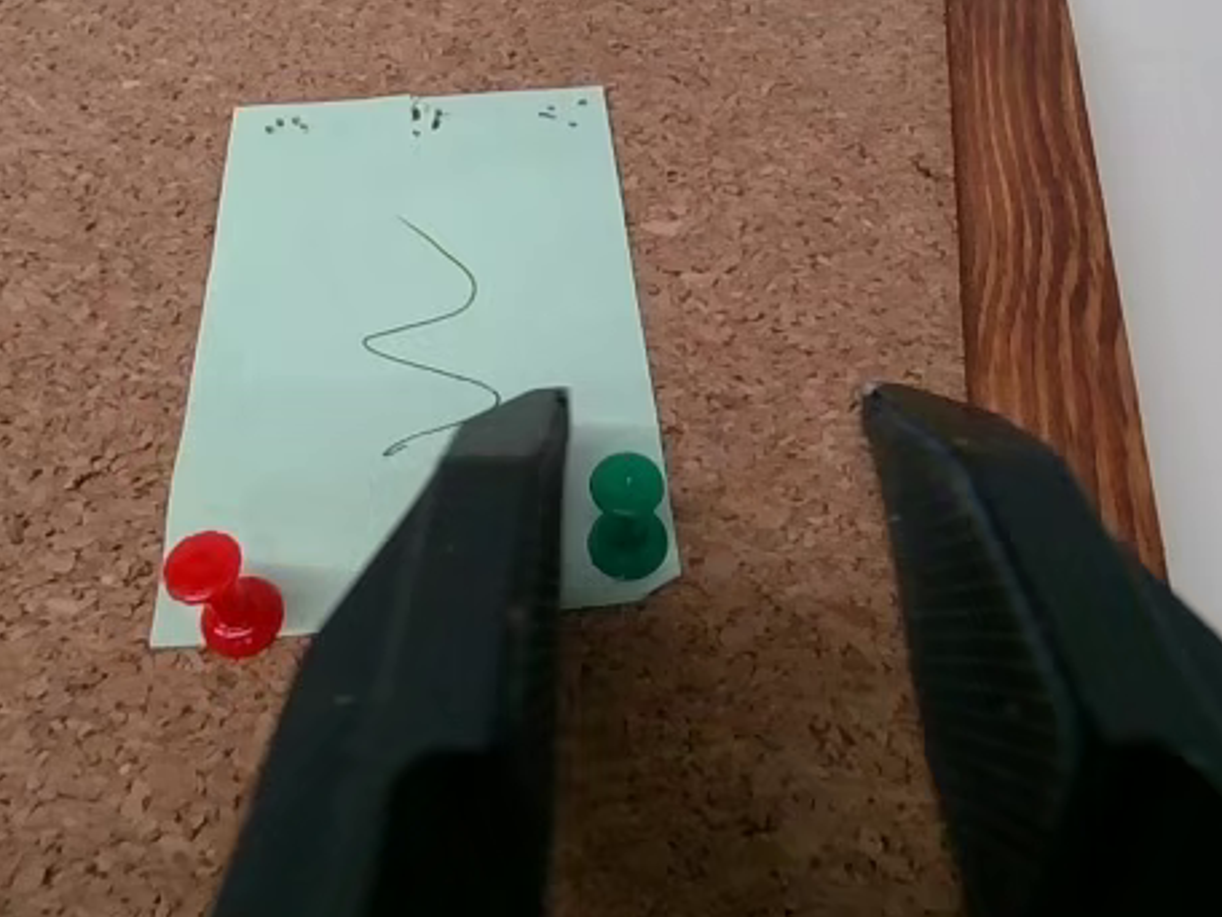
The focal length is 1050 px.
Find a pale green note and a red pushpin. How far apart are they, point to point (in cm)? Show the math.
Pale green note: pixel (454, 218), depth ≈ 13.2 cm
Red pushpin: pixel (205, 567), depth ≈ 9.0 cm
Offset across the image ≈ 3.8 cm
Depth offset = 13.2 - 9.0 = 4.2 cm
Straight-line distance = sqrt(offset across the image^2 + depth offset^2) = sqrt(3.8^2 + 4.2^2) = 5.7 cm
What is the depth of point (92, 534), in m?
0.105
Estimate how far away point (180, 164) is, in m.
0.138
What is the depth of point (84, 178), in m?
0.136
